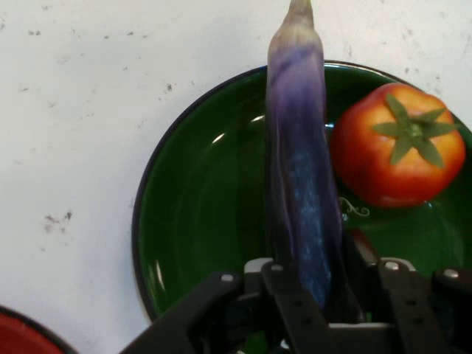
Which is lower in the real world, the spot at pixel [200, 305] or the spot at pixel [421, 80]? The spot at pixel [421, 80] is lower.
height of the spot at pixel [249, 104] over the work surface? It's 18 millimeters up.
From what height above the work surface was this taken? The camera is at 287 millimeters.
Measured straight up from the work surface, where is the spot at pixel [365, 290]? Its height is 138 millimeters.
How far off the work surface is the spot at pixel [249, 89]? It's 28 millimeters up.
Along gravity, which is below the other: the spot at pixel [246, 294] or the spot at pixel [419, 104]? The spot at pixel [419, 104] is lower.
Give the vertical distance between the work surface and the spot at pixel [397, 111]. It's 63 millimeters up.
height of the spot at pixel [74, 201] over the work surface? It's 0 millimeters up.
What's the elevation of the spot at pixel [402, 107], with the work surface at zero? Its height is 63 millimeters.
